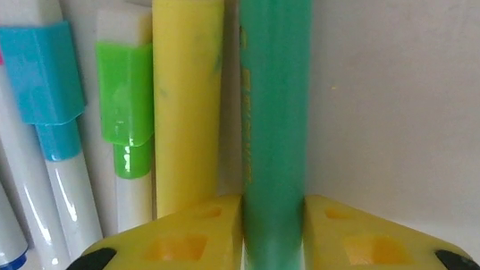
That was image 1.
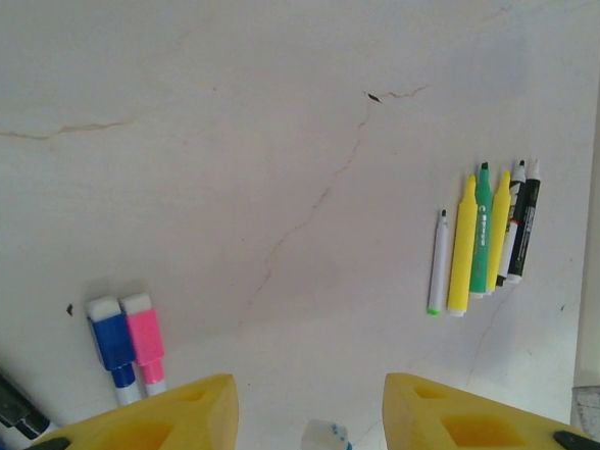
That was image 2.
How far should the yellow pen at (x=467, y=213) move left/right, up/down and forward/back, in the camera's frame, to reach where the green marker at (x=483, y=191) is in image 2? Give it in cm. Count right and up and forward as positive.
(1.9, 2.1, 1.2)
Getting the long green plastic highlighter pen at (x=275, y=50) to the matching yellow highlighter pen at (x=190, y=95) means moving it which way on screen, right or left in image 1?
left
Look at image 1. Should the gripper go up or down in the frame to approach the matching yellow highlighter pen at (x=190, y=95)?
up
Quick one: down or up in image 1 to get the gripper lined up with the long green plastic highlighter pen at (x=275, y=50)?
up
